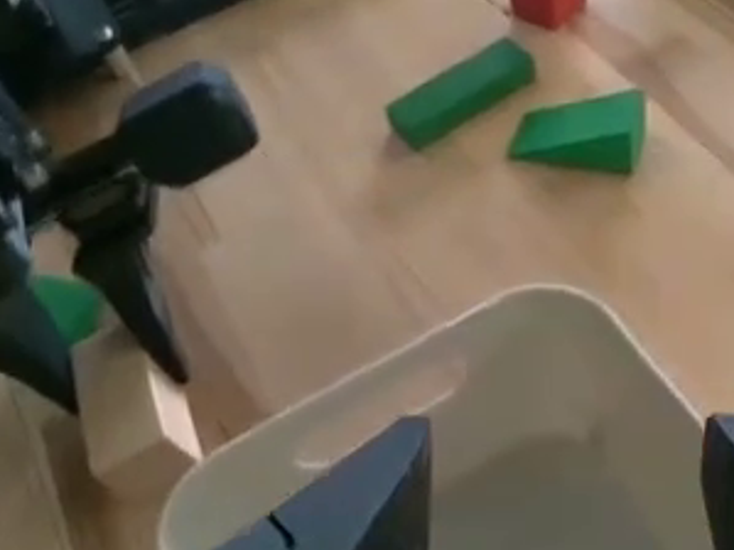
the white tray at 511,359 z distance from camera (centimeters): 25.4
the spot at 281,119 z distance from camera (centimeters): 43.2
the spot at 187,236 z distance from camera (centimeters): 39.5
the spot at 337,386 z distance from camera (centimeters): 23.1
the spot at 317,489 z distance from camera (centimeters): 8.2
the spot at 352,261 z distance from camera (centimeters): 36.2
